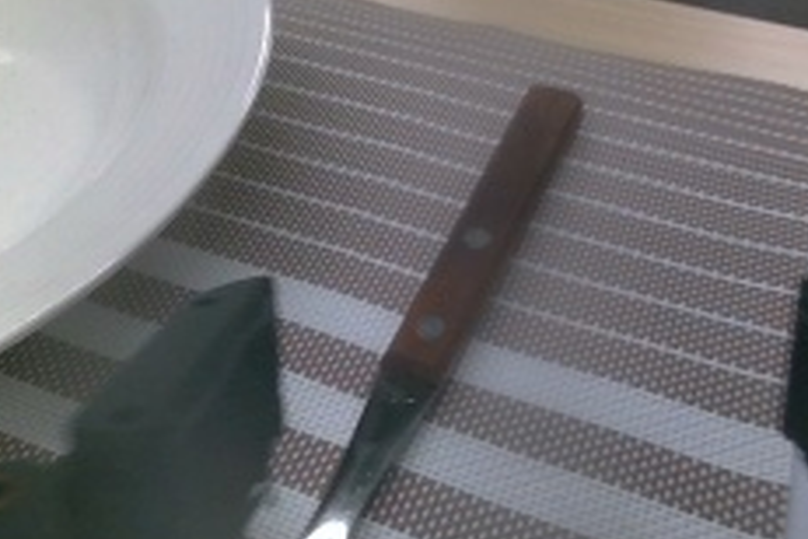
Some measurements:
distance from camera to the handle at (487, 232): 17.2 cm
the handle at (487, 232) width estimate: 1.4 cm
